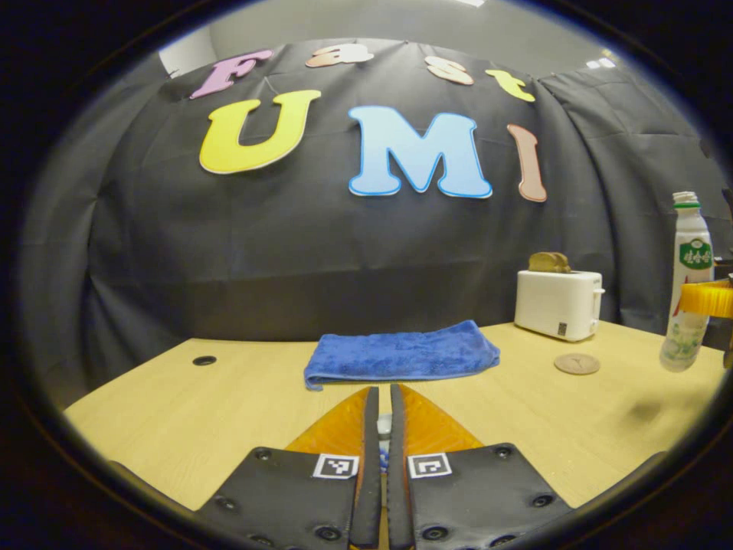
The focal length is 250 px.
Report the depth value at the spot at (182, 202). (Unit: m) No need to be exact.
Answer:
0.51 m
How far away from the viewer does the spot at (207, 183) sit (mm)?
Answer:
517 mm
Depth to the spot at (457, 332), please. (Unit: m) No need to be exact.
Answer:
0.51 m
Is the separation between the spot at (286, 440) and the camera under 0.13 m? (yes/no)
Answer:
no
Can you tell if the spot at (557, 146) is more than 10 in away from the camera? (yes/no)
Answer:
yes
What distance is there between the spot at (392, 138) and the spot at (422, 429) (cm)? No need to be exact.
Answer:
68 cm
